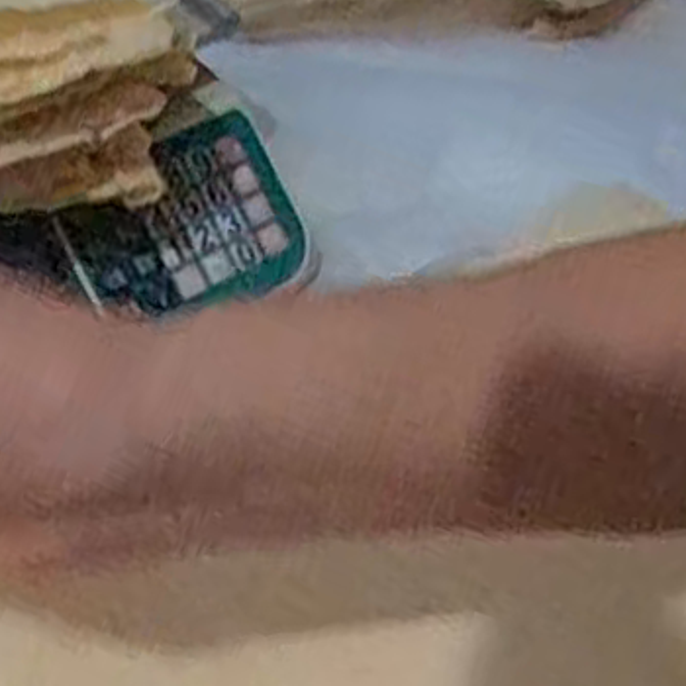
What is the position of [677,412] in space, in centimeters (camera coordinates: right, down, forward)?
(7.4, 1.6, 28.1)

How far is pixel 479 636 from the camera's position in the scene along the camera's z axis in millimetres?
397

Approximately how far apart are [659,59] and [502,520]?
2.098ft

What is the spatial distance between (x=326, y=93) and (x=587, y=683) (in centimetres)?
47.0

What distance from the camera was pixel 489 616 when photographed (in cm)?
40.1

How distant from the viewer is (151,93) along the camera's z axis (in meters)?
0.503

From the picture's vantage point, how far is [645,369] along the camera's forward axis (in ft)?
0.894

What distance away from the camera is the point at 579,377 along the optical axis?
270mm

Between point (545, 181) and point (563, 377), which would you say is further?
point (545, 181)

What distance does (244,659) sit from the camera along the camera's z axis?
1.215 ft

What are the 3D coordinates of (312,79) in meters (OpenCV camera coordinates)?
(-0.020, -0.168, 0.777)

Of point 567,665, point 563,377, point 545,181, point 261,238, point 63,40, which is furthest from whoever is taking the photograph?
point 545,181

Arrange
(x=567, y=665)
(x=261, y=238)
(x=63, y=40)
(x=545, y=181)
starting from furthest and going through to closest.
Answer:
(x=545, y=181) → (x=261, y=238) → (x=63, y=40) → (x=567, y=665)

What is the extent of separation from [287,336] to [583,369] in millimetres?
68

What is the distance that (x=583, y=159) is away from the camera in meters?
0.825

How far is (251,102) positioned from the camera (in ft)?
2.501

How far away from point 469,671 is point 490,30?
0.586 metres

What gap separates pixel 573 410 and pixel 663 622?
0.166 metres

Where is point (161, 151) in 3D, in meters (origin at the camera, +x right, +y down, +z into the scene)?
(-0.089, -0.094, 0.589)

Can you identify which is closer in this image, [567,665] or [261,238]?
[567,665]

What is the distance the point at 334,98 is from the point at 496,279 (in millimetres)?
522

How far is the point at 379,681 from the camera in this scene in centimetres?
38.1

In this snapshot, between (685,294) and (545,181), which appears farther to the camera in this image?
(545,181)
